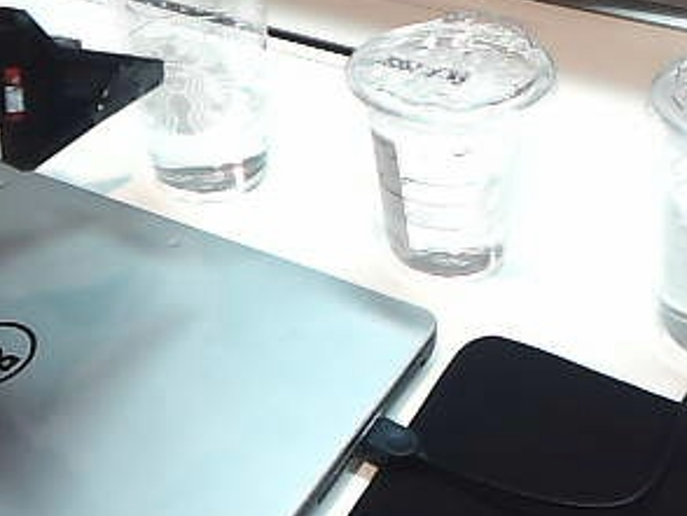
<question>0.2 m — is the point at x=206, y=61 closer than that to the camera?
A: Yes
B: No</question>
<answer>B</answer>
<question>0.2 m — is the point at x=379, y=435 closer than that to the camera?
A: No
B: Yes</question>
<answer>A</answer>
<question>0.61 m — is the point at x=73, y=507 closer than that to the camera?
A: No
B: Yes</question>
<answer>B</answer>
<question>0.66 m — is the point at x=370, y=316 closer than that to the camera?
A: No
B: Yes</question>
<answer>B</answer>
